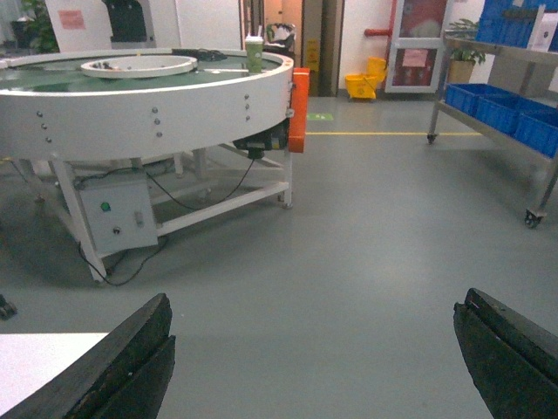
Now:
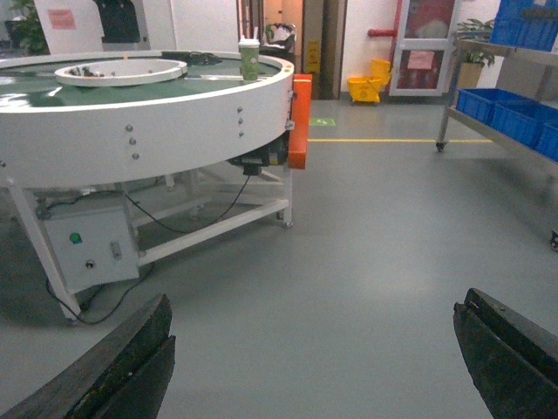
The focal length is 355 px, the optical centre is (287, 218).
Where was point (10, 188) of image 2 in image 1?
[53, 162]
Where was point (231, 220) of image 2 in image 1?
[237, 199]
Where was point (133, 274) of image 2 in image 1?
[153, 241]
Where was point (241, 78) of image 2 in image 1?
[246, 71]
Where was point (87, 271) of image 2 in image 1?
[114, 236]
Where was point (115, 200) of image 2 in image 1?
[139, 175]
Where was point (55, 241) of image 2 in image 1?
[88, 209]
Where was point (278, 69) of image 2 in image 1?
[279, 64]
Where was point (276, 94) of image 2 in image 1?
[278, 85]
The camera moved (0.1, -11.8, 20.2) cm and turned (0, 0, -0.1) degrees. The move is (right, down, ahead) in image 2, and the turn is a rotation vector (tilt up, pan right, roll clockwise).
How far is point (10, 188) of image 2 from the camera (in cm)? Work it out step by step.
Same point in image 1: (53, 162)
Lens distortion: small
Without the rotation = (53, 162) rotated by (0, 0, 0.1) degrees = (53, 162)
Disparity in x = 53 − 10 = 43 px
Pixels from centre = 53 − 287 = -234 px
Depth = (focal length × move right − pixels from centre × move ahead) / disparity = (355 × 0.1 − (-234) × 20.2) / 43 = (35.5 − (-4726.8)) / 43 = 4762.3 / 43 = 110.8 cm
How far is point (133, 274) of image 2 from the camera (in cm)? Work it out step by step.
Same point in image 1: (153, 241)
Lens distortion: small
Without the rotation = (153, 241) rotated by (0, 0, 0.1) degrees = (153, 241)
Disparity in y = 241 − 274 = -33 px
Pixels from centre = 241 − 218 = 23 px
Depth = (focal length × move down − pixels from centre × move ahead) / disparity = (355 × (-11.8) − 23 × 20.2) / (-33) = (-4189 − 464.6) / (-33) = -4653.6 / (-33) = 141.0 cm
